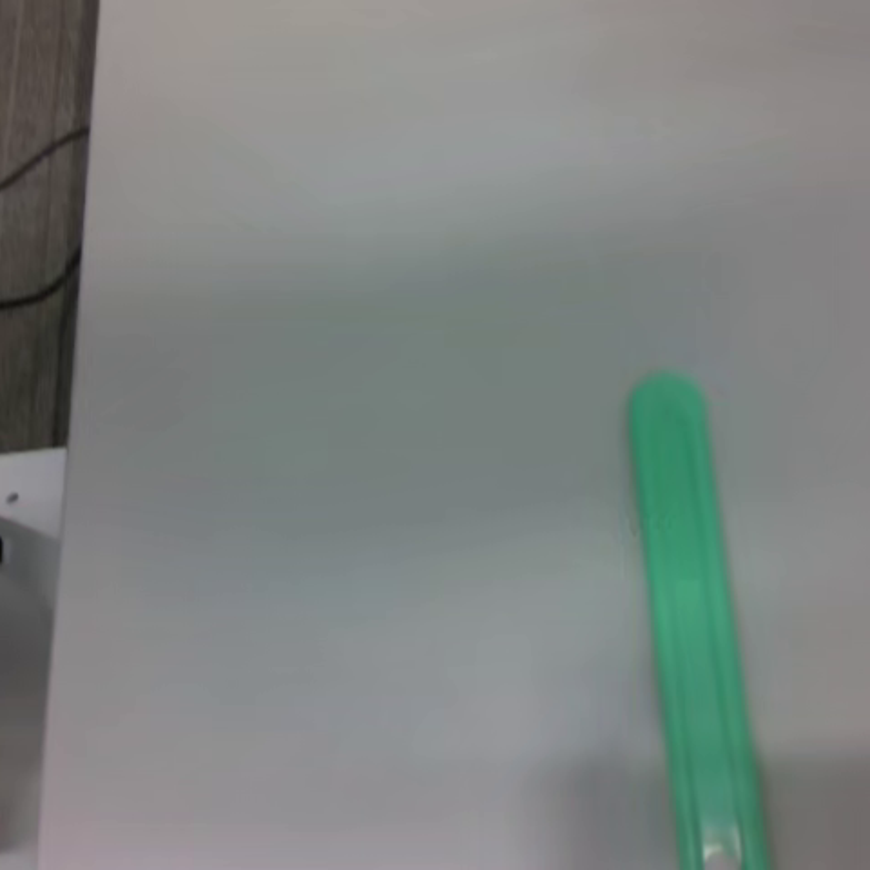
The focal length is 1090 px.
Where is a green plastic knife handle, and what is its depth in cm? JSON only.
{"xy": [695, 638], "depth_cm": 20.8}
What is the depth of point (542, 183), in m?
0.250
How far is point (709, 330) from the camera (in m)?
0.230
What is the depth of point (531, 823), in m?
0.207
